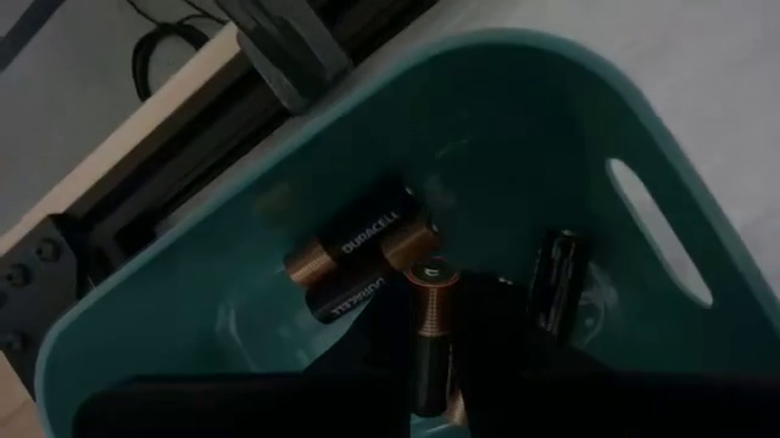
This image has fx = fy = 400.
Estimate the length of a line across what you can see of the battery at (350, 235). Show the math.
True size ≈ 1.4 cm
Endpoints: (336, 216), (361, 250)
Size in the image = √((361 − 336)² + (250 − 216)²) = 42 px
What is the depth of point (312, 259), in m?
0.13
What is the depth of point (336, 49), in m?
0.11
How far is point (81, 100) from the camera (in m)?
1.01
